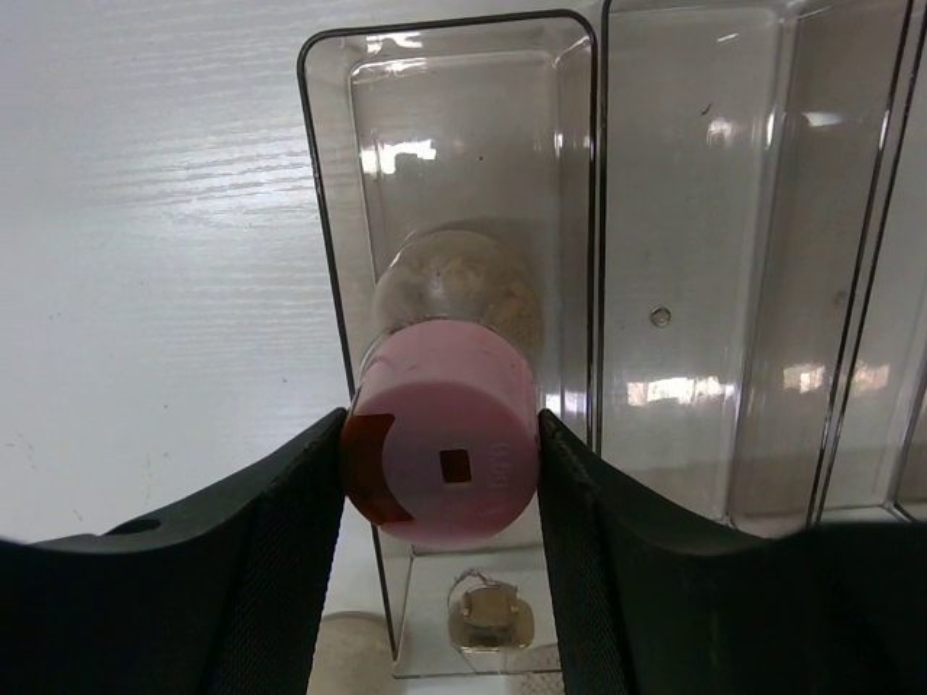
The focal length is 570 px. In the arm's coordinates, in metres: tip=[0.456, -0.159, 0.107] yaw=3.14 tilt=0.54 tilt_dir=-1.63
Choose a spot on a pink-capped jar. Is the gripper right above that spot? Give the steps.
Pink-capped jar: pixel (439, 435)
Where the gripper would land: (440, 416)
Error right in the image ≈ 0.001 m
Error up in the image ≈ 0.007 m, ignoring height (the point only appears below the landing spot because of the viewpoint)
Image right, in the arm's axes = (cos(yaw), sin(yaw)) = (cos(3.14), sin(3.14)) = (-1.000, 0.002)
Image up, in the arm's axes = (-sin(yaw), cos(yaw)) = (-0.002, -1.000)
Move = error right × image right + error up × image up = 0.001 × (-1.000, 0.002) + 0.007 × (-0.002, -1.000) = (-0.001, -0.007) m
New position = tip + move = (0.456, -0.159) + (-0.001, -0.007) = (0.455, -0.166) m
Distance to move = √((-0.001)² + (-0.007)²) = 0.007 m
Lined up (within 0.02 m)? 0.007 < 0.02, so yes
